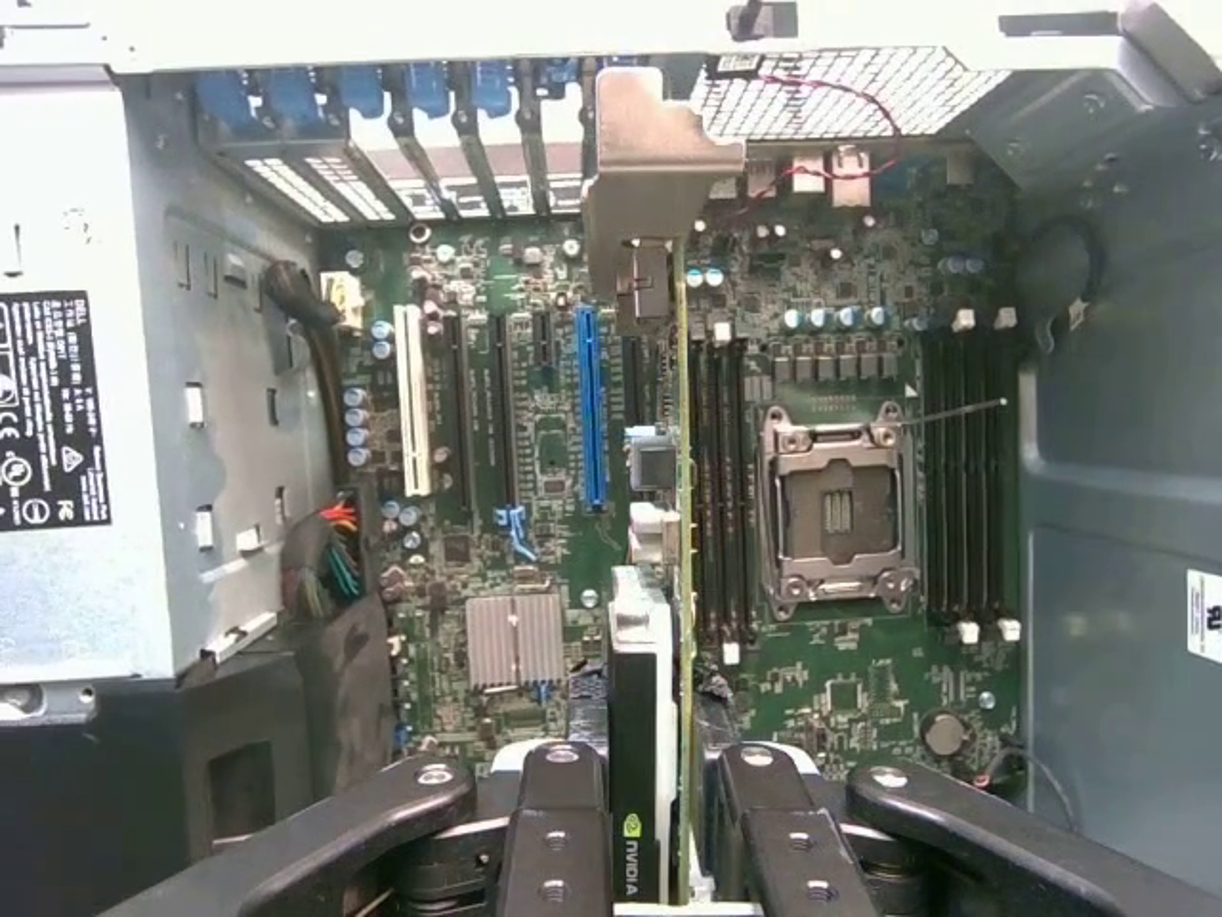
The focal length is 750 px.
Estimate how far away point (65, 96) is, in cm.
20.1
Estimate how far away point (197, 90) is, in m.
0.230
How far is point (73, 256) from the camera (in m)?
0.203
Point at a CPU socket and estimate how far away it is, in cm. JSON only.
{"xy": [833, 495], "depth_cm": 36.1}
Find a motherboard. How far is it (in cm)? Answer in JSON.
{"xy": [850, 352], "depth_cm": 35.8}
